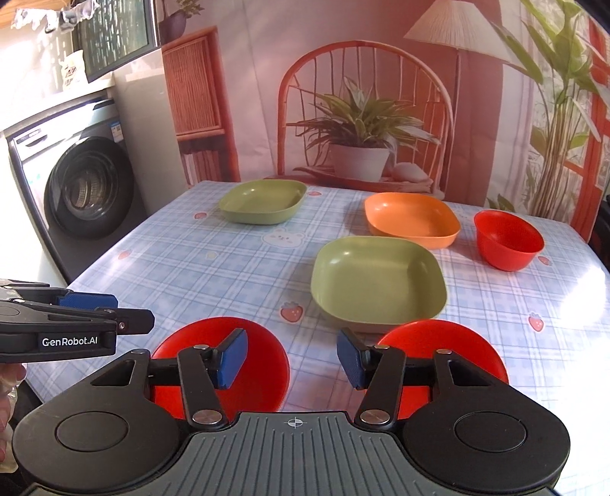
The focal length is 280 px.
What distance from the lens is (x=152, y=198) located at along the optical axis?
144.0cm

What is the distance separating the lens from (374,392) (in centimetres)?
6.7

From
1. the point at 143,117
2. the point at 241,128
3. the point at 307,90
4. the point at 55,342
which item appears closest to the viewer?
the point at 55,342

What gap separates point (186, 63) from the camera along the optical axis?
1.903ft

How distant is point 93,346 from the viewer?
0.393 feet

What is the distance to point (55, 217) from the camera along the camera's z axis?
0.897 m

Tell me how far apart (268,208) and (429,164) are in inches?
15.74

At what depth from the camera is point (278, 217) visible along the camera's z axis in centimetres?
44.9

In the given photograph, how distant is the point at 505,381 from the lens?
0.160 m

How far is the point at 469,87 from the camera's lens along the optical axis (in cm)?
43.5

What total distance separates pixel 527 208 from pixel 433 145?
315 millimetres

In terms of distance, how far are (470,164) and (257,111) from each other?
0.540 metres

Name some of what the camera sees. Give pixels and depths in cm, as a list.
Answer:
- washing machine [88, 187]: 112.3 cm

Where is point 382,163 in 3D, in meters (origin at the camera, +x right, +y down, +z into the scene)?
(0.214, -0.246, 0.623)

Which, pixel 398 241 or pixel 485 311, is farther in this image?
pixel 398 241

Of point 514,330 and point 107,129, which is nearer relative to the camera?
point 514,330

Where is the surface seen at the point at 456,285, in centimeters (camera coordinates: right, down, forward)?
(20.9, 2.4, 32.0)

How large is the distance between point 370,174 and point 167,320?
1.821 ft
